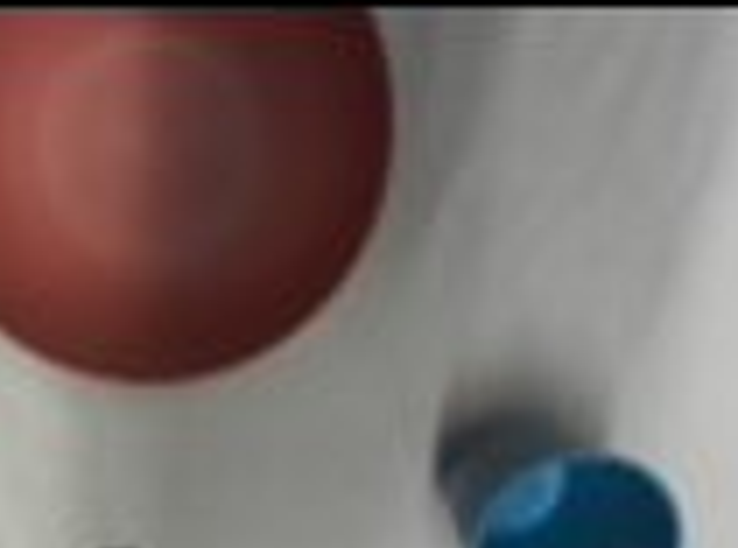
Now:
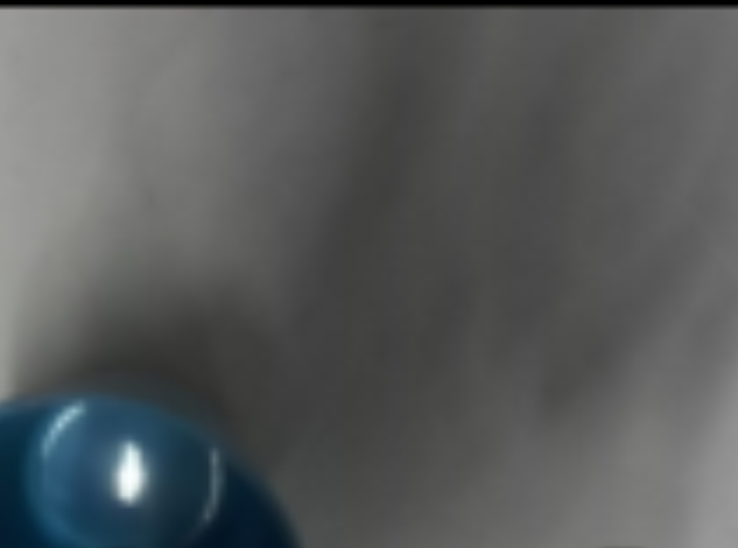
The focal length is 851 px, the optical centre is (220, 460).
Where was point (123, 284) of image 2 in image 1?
[497, 374]
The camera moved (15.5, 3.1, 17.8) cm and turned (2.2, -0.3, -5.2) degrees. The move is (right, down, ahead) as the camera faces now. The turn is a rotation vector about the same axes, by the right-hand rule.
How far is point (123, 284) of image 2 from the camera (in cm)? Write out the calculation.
Same point in image 1: (497, 374)
Lens distortion: small
With the camera's turn undone = (497, 374) rotated by (-2.2, 0.3, 5.2) degrees = (506, 432)
Shift in x = 506 − 123 = 383 px
Pixels from centre = 506 − 220 = 286 px
Depth = (focal length × move right − pixels from centre × move ahead) ÷ shift = (851 × 15.5 − 286 × 17.8) ÷ 383 = (13190.5 − 5090.8) ÷ 383 = 8099.7 ÷ 383 = 21.1 cm
